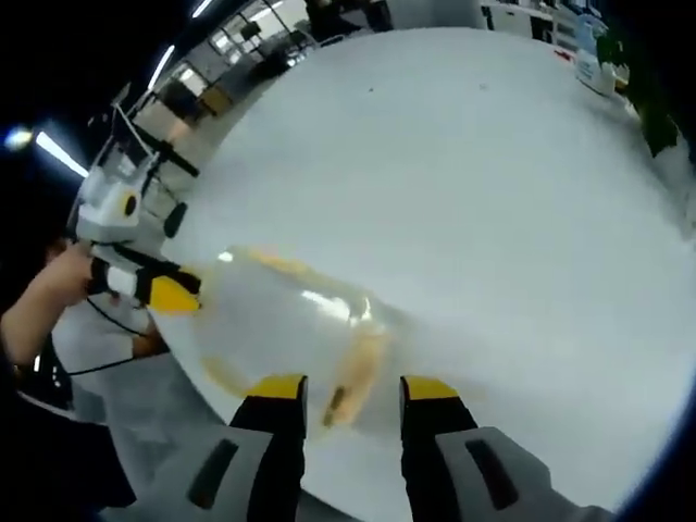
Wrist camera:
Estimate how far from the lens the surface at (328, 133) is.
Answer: Roughly 33.7 cm
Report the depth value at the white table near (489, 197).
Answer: Roughly 20.1 cm
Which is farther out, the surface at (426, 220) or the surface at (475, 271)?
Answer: The surface at (426, 220)
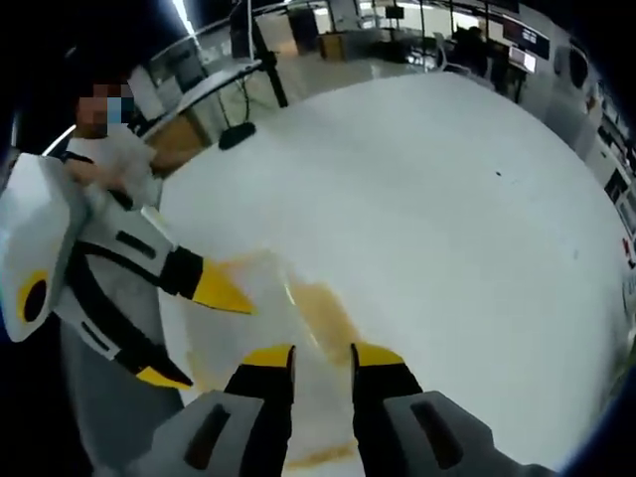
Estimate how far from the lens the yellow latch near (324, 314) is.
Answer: Roughly 21.3 cm
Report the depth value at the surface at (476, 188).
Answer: Roughly 25.2 cm
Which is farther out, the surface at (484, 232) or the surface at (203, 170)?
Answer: The surface at (203, 170)
